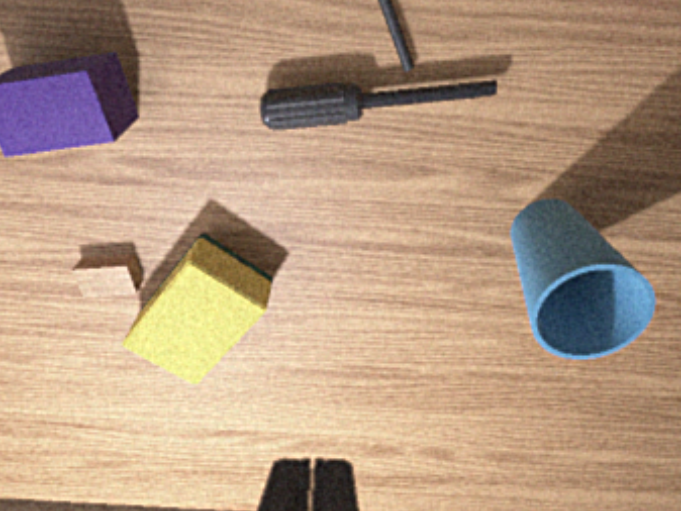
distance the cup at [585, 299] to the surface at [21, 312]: 40.5 cm
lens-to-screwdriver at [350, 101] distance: 31.8 cm
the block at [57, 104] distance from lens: 30.2 cm
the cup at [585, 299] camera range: 34.7 cm
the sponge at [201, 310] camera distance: 37.8 cm
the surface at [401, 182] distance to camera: 36.7 cm
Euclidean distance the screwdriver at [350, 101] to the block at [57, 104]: 15.6 cm
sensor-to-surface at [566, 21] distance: 31.2 cm
